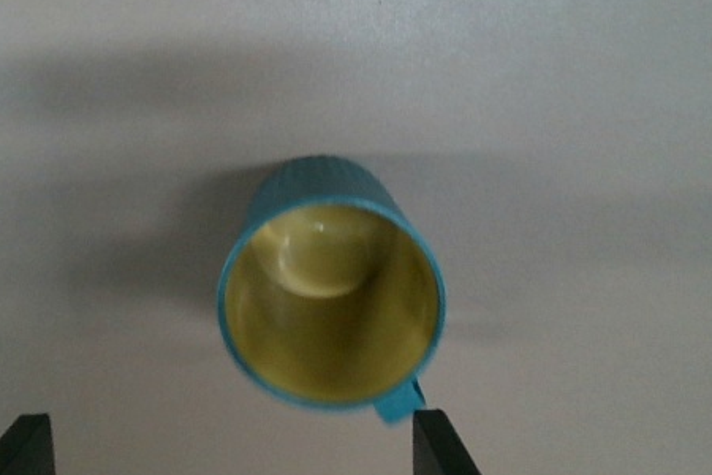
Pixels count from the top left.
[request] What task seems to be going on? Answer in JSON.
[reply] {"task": "possibly reaching for or placing a cup", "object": "blue cup with a yellow inside"}
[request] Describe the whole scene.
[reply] A blue cup with a shiny yellow interior is seen from above on a plain greyish surface, its handle pointing toward the bottom of the picture. Soft shadows fall around it. Two dark gripper fingers show at the bottom edge, one at the left corner and one below the cup's handle.
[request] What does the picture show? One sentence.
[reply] A blue cup with a yellow inside is on a plain pale surface, with dark gripper fingers at the bottom edge.
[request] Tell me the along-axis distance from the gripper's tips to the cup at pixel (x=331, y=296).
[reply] approximately 14.8 centimetres
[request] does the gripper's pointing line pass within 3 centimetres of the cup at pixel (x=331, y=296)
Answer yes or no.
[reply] no
